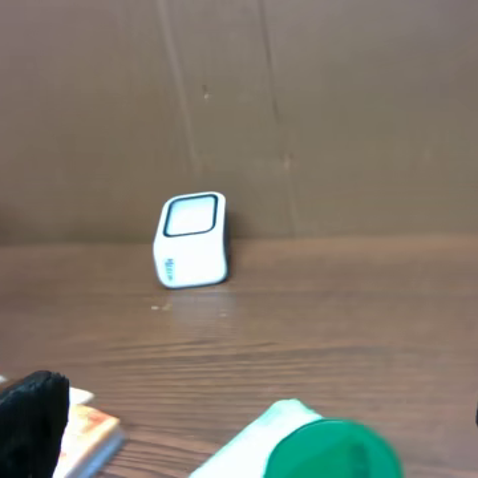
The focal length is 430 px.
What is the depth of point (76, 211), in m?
0.765
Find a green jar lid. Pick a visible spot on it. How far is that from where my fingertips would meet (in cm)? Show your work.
Where the fingertips would meet: pixel (274, 395), depth ~ 9.5 cm
Green jar lid: pixel (333, 449), depth ~ 20.9 cm
Forward = object depth - fingertip depth = 20.9 - 9.5 = 11.4 cm
Right of the fingertips ~ 2.9 cm
Down from the fingertips ~ 6.8 cm
Distance = sqrt(forward**2 + right**2 + down**2) = sqrt(11.4**2 + 2.9**2 + 6.8**2) = 13.6 cm
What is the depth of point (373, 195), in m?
0.611
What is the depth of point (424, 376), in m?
0.358
